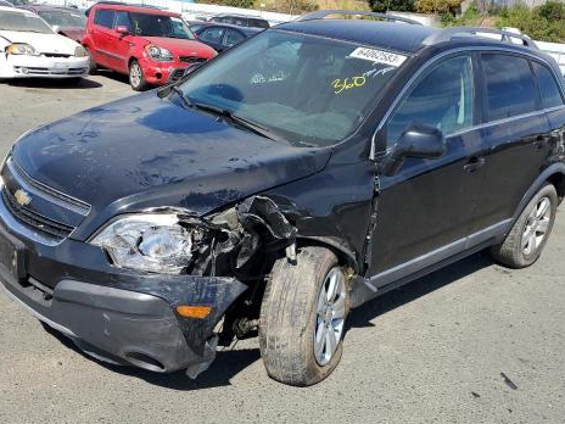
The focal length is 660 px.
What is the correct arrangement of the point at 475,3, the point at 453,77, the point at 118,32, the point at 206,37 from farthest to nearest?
the point at 475,3 > the point at 206,37 > the point at 118,32 > the point at 453,77

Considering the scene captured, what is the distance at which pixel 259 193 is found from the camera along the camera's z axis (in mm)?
3124

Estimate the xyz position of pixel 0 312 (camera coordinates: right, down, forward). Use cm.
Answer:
(-166, 59, 392)

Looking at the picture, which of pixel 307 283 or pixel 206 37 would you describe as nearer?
pixel 307 283

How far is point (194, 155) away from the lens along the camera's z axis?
10.8 feet

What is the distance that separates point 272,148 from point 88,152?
93cm

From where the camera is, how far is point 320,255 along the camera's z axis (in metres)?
3.30

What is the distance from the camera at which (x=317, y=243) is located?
3348 millimetres

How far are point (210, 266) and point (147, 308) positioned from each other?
32 centimetres

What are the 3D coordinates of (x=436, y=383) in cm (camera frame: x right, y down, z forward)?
(86, 95, 369)

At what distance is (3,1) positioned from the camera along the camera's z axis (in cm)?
2024

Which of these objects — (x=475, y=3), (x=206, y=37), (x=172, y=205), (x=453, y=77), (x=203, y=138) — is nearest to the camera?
(x=172, y=205)

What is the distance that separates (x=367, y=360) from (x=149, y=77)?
34.2ft

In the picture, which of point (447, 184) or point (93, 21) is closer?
point (447, 184)

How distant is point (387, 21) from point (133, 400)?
339cm

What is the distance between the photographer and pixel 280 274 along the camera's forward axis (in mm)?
3202

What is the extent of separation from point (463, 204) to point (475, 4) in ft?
201

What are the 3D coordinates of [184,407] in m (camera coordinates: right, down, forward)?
(-0.47, 0.94, 3.21)

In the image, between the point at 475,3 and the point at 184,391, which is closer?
the point at 184,391

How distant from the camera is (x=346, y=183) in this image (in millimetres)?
3438

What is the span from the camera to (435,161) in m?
3.98

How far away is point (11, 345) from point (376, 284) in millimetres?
2039

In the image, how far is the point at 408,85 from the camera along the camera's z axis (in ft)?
12.6
